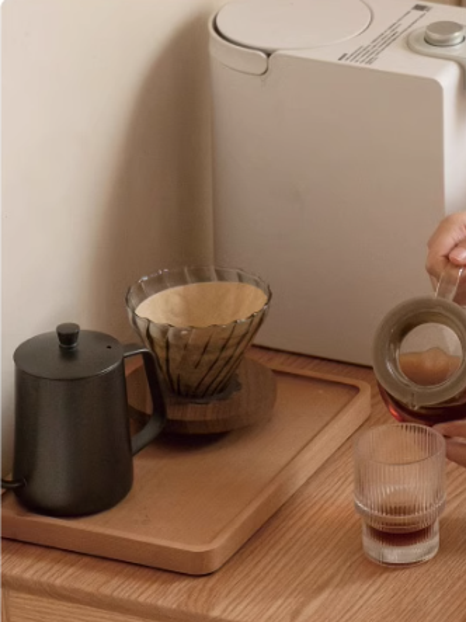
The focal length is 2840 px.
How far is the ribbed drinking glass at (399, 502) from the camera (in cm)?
216.5
